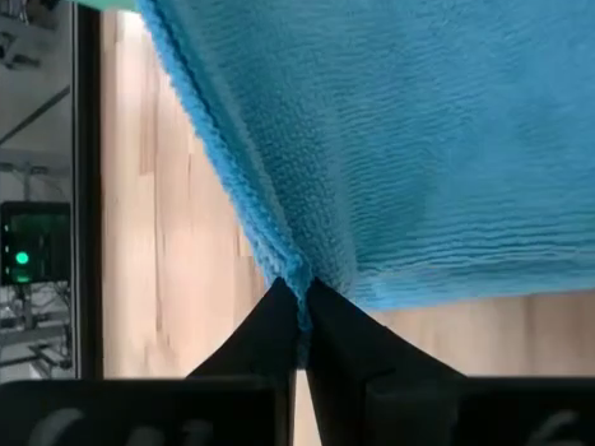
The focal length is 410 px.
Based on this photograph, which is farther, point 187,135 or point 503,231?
point 187,135

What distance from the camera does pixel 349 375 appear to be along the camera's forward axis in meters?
0.065

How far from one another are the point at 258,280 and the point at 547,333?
0.119 meters

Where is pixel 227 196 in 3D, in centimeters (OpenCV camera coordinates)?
(-3.7, -1.4, 21.4)

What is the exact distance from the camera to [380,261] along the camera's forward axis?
0.478 ft

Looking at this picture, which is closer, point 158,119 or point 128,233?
point 158,119

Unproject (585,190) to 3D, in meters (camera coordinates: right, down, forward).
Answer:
(0.076, -0.009, 0.117)

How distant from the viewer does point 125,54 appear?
0.918 feet

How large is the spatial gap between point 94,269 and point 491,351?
299 mm

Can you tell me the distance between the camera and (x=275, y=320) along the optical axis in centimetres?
7.8

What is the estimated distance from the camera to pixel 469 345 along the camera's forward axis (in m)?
0.138

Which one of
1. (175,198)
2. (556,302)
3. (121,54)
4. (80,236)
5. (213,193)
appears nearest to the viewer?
(556,302)

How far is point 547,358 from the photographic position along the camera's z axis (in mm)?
125

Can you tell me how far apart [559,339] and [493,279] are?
23 millimetres

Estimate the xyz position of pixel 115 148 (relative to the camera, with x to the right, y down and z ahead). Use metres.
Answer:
(-0.136, -0.056, 0.296)

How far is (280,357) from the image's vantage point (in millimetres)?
64

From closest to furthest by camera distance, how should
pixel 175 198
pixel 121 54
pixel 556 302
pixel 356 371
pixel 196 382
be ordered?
1. pixel 196 382
2. pixel 356 371
3. pixel 556 302
4. pixel 175 198
5. pixel 121 54

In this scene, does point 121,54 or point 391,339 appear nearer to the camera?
point 391,339

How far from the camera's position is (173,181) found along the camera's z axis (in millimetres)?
246

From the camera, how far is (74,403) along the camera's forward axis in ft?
0.109

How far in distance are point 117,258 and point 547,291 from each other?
0.890ft

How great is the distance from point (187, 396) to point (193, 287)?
8.31 inches

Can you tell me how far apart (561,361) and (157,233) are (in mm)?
218
